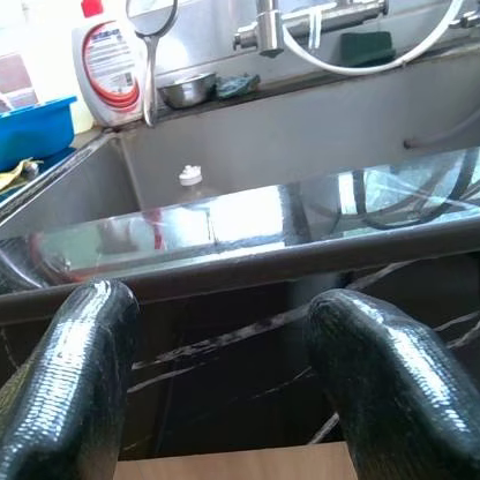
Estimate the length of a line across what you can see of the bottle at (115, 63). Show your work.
Actual span: about 8.7 cm
Opposite edges: (75, 63), (141, 63)
Span in pixels = 141 - 75 = 66 px
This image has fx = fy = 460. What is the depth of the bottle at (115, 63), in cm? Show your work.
Distance from the camera = focal length * actual span / span in pixels = 460 * 8.7 / 66 = 60.6 cm
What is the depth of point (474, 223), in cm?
16.1
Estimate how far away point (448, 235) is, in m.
0.162
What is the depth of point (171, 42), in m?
0.638
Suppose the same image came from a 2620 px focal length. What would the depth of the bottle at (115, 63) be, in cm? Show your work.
Distance from the camera = focal length * actual span / span in pixels = 2620 * 8.7 / 66 = 345.4 cm
